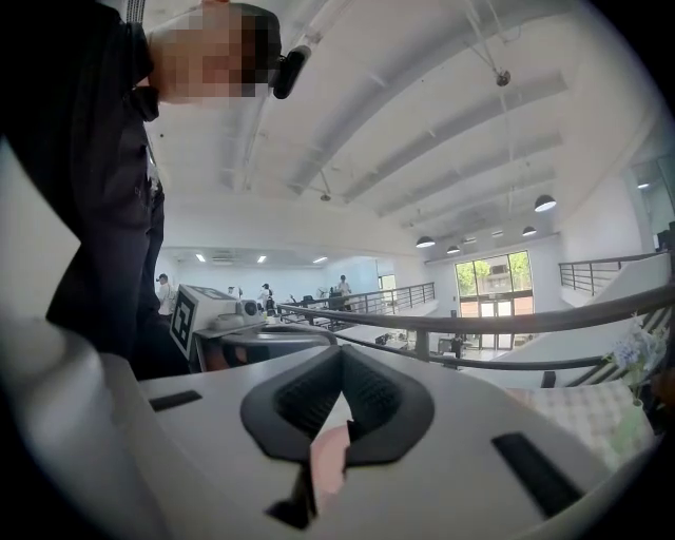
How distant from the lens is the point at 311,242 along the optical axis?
3727 mm

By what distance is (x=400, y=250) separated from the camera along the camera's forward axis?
5.782 m

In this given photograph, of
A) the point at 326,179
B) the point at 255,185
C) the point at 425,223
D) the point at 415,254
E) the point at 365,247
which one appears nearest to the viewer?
the point at 255,185

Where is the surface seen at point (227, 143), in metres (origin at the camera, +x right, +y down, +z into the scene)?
(-1.771, -1.925, 1.785)

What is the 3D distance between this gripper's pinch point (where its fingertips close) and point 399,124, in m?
3.290

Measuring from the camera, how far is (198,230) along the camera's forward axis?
7.862ft

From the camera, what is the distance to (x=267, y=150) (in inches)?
87.79

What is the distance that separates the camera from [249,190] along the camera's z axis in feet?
9.545

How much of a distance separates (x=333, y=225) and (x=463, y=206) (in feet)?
13.818

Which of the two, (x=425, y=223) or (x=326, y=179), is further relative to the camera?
(x=425, y=223)

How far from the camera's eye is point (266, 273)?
6979mm

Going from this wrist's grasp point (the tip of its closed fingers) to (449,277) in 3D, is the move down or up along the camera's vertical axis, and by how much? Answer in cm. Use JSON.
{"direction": "down", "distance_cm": 43.0}

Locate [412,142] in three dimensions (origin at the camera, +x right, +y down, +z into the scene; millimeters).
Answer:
(1369, -2397, 2445)

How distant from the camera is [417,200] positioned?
13.635ft

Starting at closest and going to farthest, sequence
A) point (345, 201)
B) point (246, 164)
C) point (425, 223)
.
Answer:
point (246, 164) < point (345, 201) < point (425, 223)

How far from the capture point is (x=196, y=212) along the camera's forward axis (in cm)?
239.2

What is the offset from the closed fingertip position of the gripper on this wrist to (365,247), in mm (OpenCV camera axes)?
(733, -673, 4643)

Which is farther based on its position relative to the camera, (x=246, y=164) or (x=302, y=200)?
(x=302, y=200)

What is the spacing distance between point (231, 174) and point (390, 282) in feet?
19.998

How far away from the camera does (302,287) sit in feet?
25.390

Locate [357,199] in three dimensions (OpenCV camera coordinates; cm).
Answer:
(45.8, -199.5, 445.3)

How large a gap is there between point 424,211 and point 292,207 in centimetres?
436.7

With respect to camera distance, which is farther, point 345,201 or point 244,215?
point 345,201

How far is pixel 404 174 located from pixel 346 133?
1943 mm

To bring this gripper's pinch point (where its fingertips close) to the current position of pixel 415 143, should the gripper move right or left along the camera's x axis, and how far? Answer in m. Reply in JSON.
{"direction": "right", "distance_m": 1.431}

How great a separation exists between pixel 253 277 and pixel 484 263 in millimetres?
10470

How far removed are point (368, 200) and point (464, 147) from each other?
287.2 centimetres
